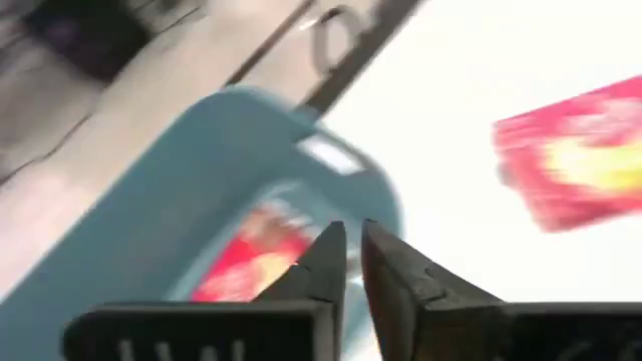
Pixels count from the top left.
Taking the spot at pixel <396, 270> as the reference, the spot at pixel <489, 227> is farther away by 185 mm.
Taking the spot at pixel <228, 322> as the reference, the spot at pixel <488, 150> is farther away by 248 mm.
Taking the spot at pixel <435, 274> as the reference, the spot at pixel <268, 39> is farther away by 1675 mm.
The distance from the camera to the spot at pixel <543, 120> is 268 mm.
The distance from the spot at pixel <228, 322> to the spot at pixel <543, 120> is 310 mm.
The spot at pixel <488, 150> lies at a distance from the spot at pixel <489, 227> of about 70 mm.
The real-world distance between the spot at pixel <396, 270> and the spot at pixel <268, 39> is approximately 1878 mm.
